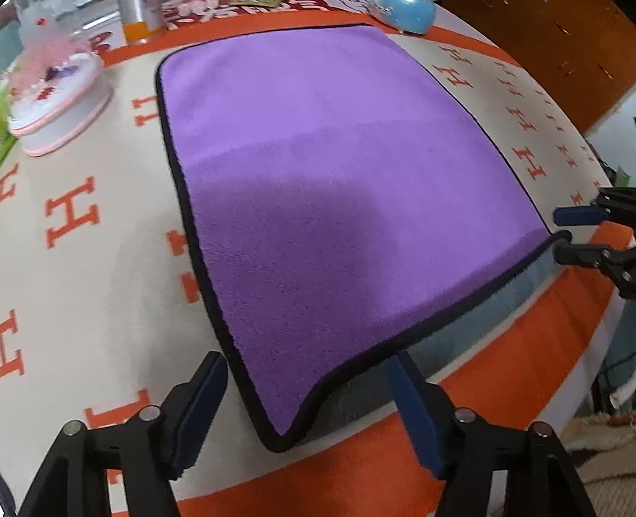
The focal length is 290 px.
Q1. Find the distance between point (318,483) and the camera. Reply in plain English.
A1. That's 0.115 m.

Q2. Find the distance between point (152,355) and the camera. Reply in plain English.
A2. That's 0.124 m.

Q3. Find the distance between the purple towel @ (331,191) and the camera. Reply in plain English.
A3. That's 0.176 m.

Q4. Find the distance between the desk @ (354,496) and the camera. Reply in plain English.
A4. That's 0.115 m.

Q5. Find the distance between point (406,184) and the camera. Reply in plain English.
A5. That's 0.192 m.

